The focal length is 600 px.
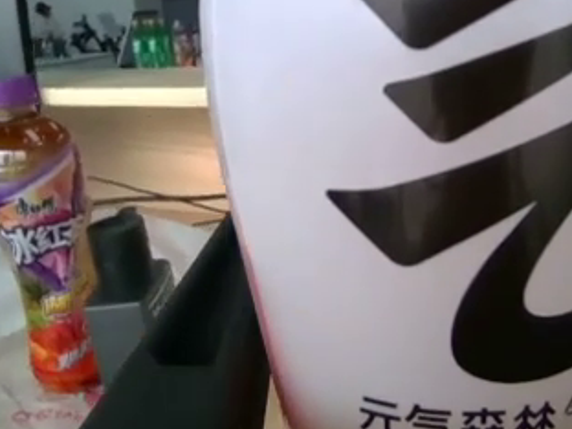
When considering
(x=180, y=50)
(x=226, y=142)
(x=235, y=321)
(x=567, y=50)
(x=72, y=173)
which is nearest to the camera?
(x=567, y=50)

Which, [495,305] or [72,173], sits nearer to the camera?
[495,305]

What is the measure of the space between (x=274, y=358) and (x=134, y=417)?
0.019 metres

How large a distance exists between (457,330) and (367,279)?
12 mm

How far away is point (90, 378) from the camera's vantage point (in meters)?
0.468

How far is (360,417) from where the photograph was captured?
0.078 m

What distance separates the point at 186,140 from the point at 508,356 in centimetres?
72.2

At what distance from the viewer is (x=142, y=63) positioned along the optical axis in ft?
7.230

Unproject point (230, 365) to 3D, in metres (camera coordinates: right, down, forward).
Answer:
(-0.007, 0.020, 0.085)

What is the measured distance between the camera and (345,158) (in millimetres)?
60

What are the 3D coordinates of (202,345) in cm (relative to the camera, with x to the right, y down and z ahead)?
(-1.1, 1.9, 9.3)

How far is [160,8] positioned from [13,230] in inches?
84.43

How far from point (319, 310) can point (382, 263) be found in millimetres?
12

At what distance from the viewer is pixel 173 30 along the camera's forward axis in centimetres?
222.7

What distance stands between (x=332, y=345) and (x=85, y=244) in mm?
402

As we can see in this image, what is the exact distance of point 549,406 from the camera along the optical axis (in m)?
0.071

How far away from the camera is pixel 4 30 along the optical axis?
69.3 cm

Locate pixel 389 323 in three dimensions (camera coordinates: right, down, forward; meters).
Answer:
(0.012, 0.012, 0.068)

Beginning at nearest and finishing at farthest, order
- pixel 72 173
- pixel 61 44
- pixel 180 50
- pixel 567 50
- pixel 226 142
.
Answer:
1. pixel 567 50
2. pixel 226 142
3. pixel 72 173
4. pixel 180 50
5. pixel 61 44

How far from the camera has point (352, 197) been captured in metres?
0.062

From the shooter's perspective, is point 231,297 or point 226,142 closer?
point 226,142

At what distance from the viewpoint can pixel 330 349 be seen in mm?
75
